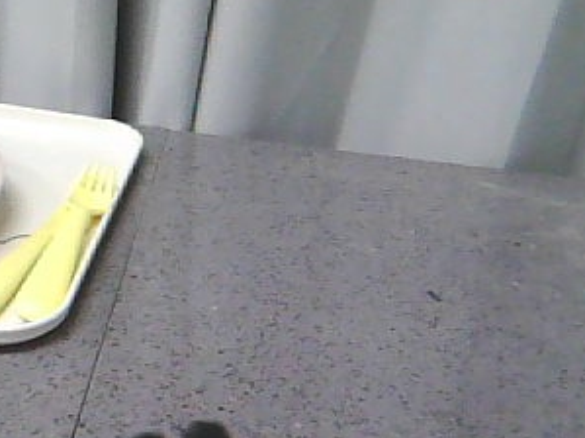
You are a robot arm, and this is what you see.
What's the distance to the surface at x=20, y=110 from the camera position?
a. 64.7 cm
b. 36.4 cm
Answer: a
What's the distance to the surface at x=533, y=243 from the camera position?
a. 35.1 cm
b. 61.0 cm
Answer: b
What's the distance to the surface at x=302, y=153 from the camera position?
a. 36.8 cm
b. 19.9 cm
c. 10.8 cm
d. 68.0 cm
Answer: d
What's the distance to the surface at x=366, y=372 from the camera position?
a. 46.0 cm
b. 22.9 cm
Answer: a
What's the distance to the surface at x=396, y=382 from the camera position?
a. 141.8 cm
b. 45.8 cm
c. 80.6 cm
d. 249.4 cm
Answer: b
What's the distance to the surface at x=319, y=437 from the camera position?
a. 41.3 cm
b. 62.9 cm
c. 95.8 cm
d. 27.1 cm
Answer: a
